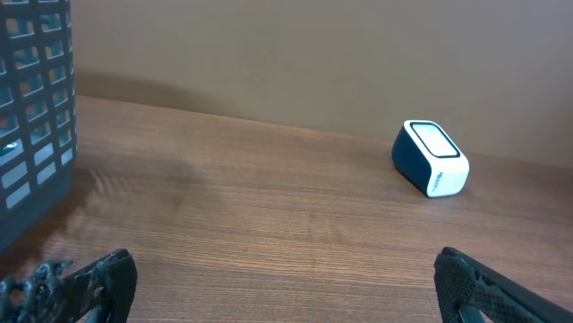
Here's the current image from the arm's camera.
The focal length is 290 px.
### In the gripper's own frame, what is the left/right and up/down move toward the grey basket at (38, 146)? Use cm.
left: 22.6 cm, down: 3.1 cm

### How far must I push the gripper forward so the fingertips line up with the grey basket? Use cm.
approx. 17.0 cm

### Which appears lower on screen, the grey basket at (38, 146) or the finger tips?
the finger tips

